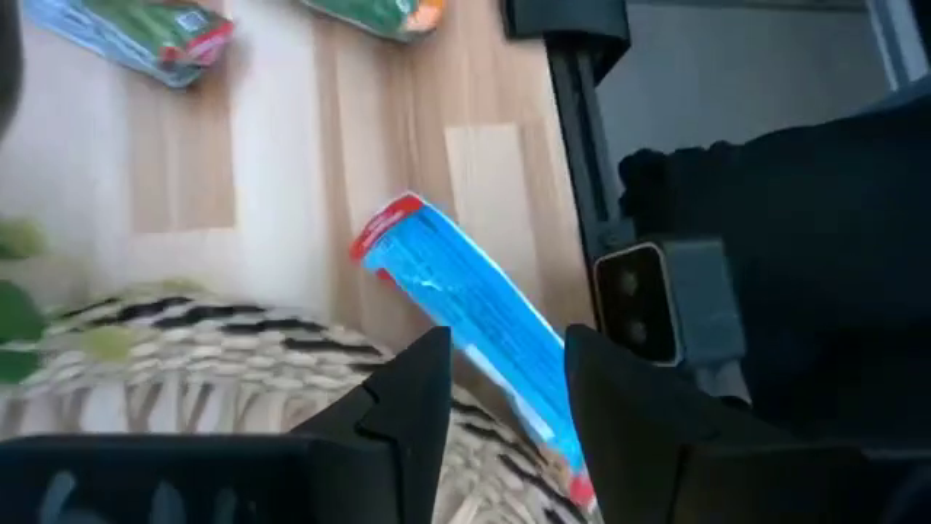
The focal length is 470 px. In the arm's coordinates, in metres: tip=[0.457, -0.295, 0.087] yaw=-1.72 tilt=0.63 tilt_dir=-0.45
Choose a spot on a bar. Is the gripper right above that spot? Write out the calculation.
Bar: pixel (458, 297)
Where the gripper would land: (463, 361)
Error right in the image ≈ -0.002 m
Error up in the image ≈ 0.022 m
Image right, in the arm's axes = (cos(yaw), sin(yaw)) = (cos(-1.72), sin(-1.72)) = (-0.149, -0.989)
Image up, in the arm's axes = (-sin(yaw), cos(yaw)) = (0.989, -0.149)
Move = error right · image right + error up · image up = -0.002 · (-0.149, -0.989) + 0.022 · (0.989, -0.149) = (0.022, -0.001) m
Target = tip + move = (0.457, -0.295) + (0.022, -0.001) = (0.479, -0.296) m
Length of the move = √(0.022² + (-0.001)²) = 0.022 m
Lined up (within 0.02 m)? 0.022 ≥ 0.02, so no
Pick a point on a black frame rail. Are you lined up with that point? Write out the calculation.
Black frame rail: pixel (573, 131)
Where the gripper would land: (463, 361)
Error right in the image ≈ 0.059 m
Error up in the image ≈ 0.111 m
Image right, in the arm's axes = (cos(yaw), sin(yaw)) = (cos(-1.72), sin(-1.72)) = (-0.149, -0.989)
Image up, in the arm's axes = (-sin(yaw), cos(yaw)) = (0.989, -0.149)
Move = error right · image right + error up · image up = 0.059 · (-0.149, -0.989) + 0.111 · (0.989, -0.149) = (0.101, -0.075) m
Target = tip + move = (0.457, -0.295) + (0.101, -0.075) = (0.558, -0.370) m
Length of the move = √(0.101² + (-0.075)²) = 0.126 m
Lined up (within 0.02 m)? 0.126 ≥ 0.02, so no
